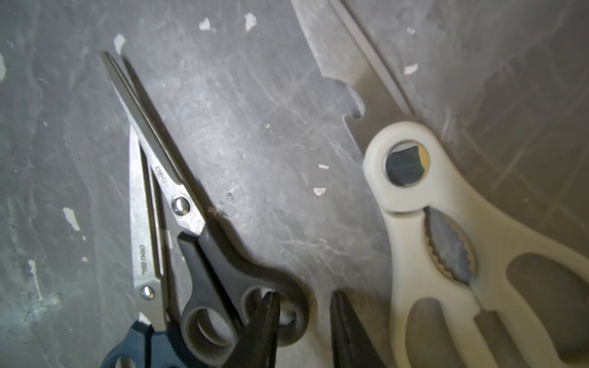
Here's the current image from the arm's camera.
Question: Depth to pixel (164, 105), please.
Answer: Looks like 0.090 m.

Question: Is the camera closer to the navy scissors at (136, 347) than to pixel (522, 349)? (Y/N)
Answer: N

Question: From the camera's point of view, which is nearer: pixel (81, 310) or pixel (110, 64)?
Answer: Pixel (110, 64), it seems.

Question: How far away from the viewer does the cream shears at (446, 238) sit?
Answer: Somewhere near 0.087 m.

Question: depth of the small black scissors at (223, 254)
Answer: I'd say 0.097 m.

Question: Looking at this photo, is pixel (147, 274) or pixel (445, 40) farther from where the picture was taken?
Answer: That's pixel (147, 274).

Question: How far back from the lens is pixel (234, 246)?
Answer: 0.101 m from the camera.

